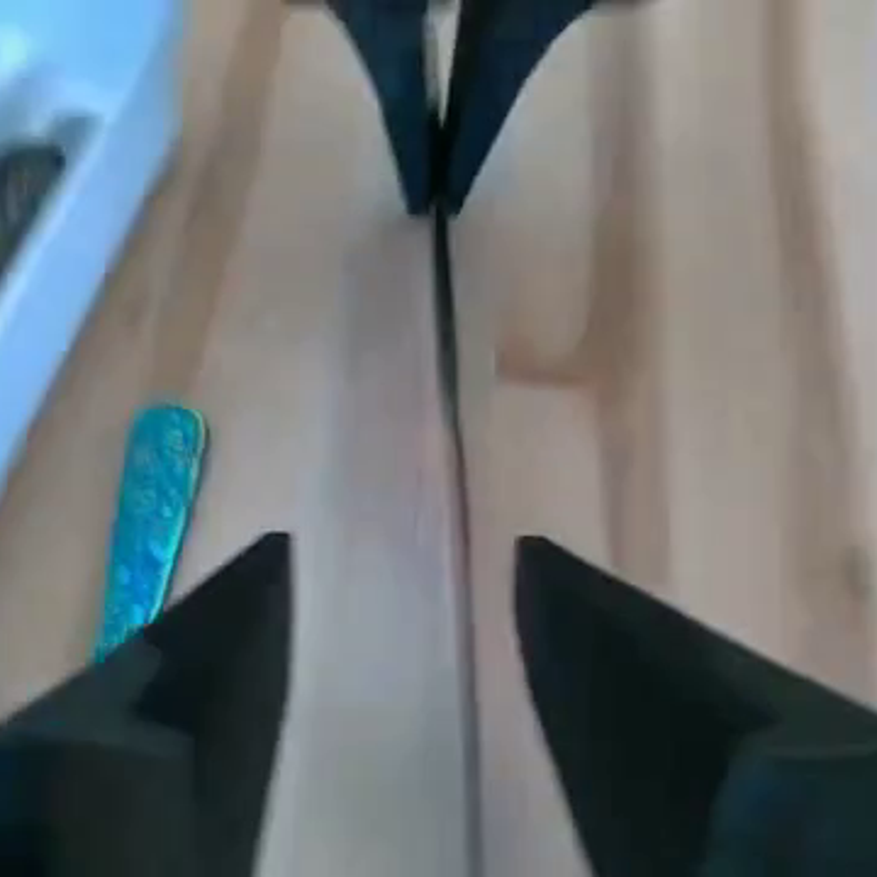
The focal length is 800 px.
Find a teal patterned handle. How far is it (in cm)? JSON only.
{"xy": [169, 439], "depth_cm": 19.3}
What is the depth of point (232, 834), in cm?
7.1
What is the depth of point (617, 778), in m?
0.077
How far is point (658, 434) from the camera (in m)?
0.196
